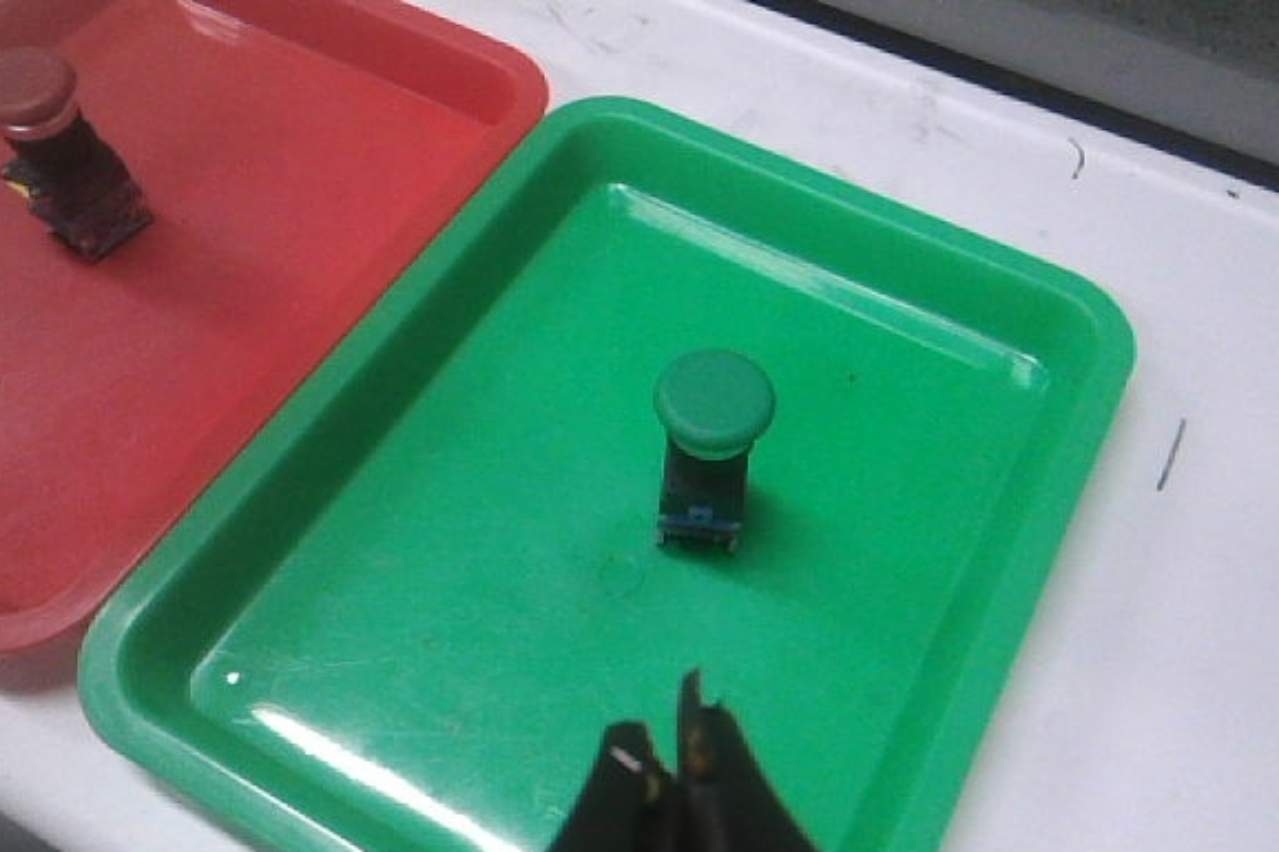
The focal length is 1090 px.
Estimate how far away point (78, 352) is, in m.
0.426
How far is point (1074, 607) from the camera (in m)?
0.392
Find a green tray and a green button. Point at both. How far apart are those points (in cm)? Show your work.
Green tray: at (377, 653), depth ≈ 37.0 cm
Green button: at (715, 399), depth ≈ 33.9 cm
Difference across the image ≈ 14.1 cm
Depth difference = 37.0 - 33.9 = 3.1 cm
Straight-line distance = sqrt(difference across the image^2 + depth difference^2) = sqrt(14.1^2 + 3.1^2) = 14.4 cm
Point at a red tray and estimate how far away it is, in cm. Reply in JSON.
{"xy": [302, 138], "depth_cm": 49.2}
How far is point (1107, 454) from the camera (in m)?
0.426
